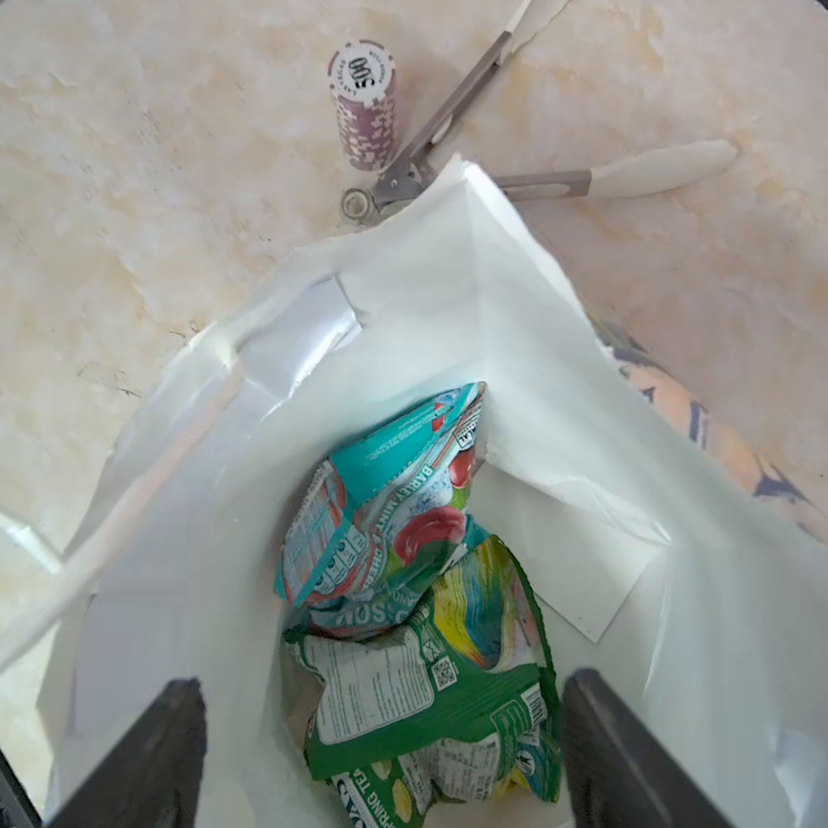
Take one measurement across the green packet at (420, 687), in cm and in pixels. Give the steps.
Real span ≈ 14.3 cm
Opposite edges: (305, 755), (541, 618)
Apparent span = √((541 − 305)² + (755 − 618)²) = 273 px
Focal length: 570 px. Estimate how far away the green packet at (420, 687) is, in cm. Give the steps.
Distance from the camera = focal length × real span ÷ apparent span = 570 × 14.3 ÷ 273 = 29.9 cm
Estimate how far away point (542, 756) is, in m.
0.301
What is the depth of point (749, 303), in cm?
36.1
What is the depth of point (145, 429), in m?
0.134
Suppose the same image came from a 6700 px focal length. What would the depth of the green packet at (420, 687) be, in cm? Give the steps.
Distance from the camera = focal length × real span ÷ apparent span = 6700 × 14.3 ÷ 273 = 351.0 cm
